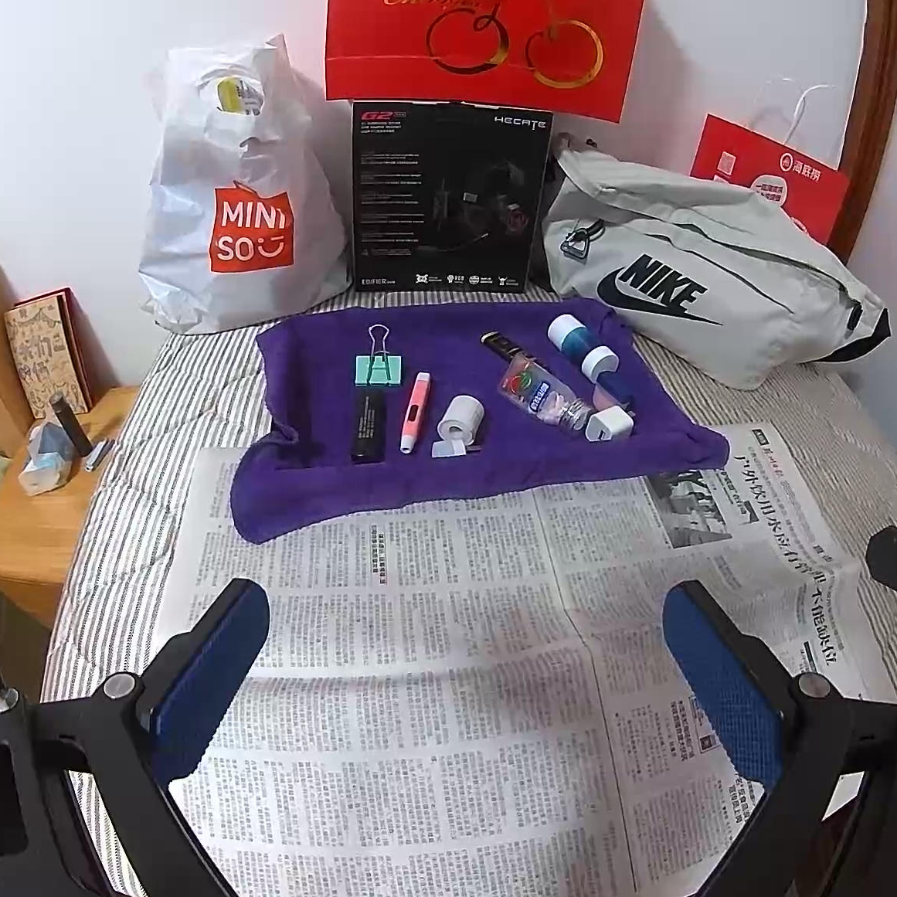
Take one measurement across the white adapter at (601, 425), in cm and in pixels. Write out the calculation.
True size ~ 4.1 cm
Opposite edges: (585, 430), (631, 417)
Apparent size = sqrt((631 - 585)**2 + (430 - 417)**2) = 48 px
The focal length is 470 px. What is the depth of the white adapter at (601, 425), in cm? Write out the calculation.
Distance from the camera = focal length * true size / apparent size = 470 * 4.1 / 48 = 40.1 cm
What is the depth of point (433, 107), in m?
0.385
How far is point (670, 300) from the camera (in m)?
0.463
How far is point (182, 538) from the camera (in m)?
0.296
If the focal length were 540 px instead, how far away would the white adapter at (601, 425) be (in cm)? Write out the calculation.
Distance from the camera = focal length * true size / apparent size = 540 * 4.1 / 48 = 46.1 cm
